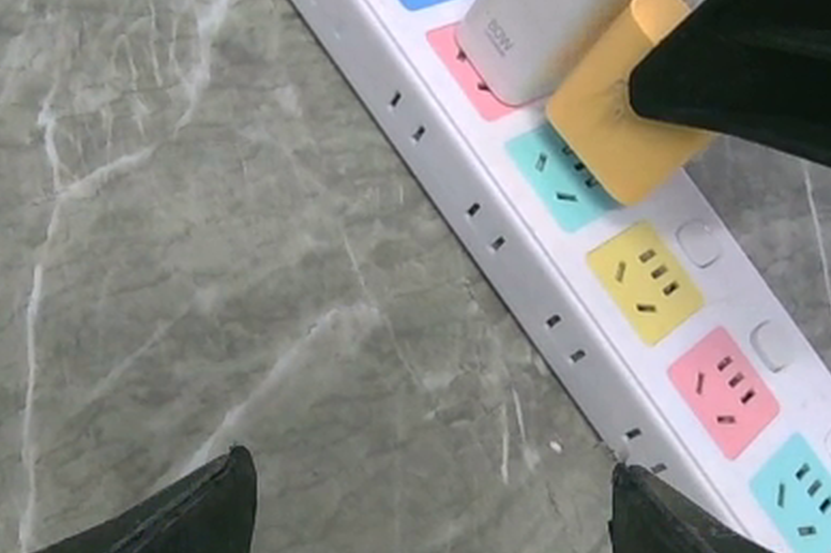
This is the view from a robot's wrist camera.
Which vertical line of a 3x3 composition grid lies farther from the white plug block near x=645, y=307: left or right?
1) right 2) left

2)

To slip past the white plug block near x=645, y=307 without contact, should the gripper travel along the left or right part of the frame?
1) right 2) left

2)

